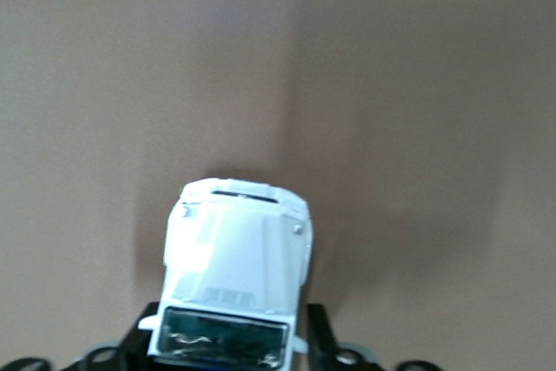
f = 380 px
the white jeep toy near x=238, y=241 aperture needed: 47 mm
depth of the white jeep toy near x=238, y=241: 123 mm
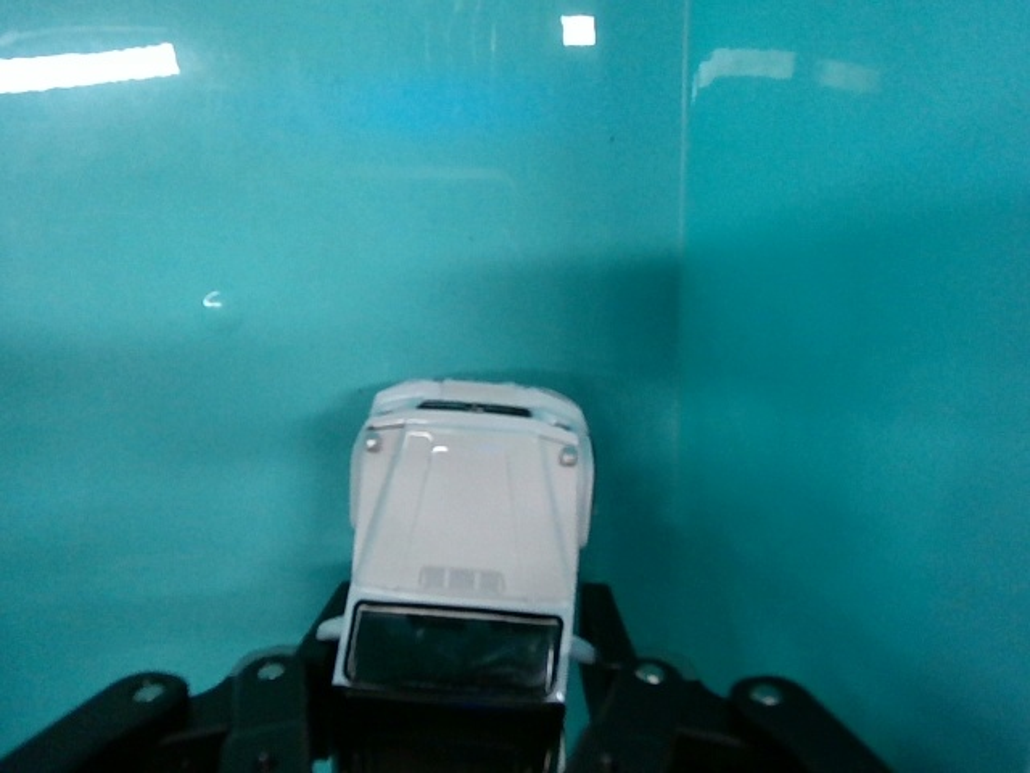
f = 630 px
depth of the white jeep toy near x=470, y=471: 123 mm
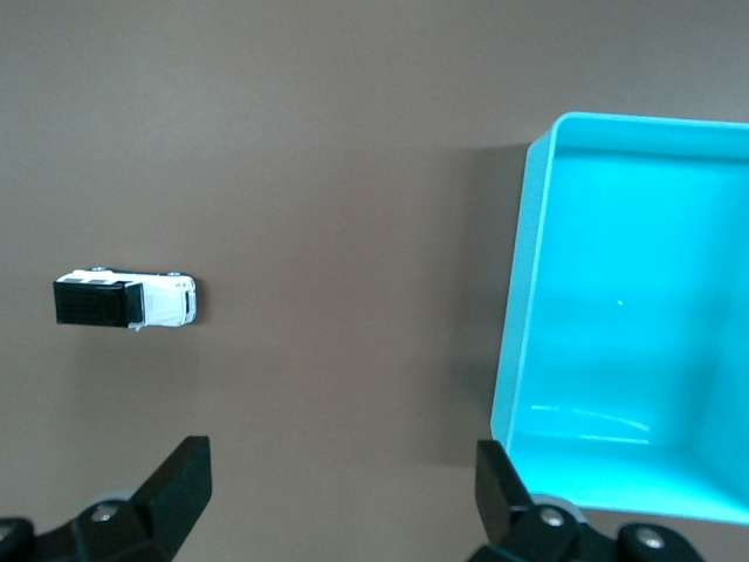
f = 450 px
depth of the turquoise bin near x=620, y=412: 476 mm
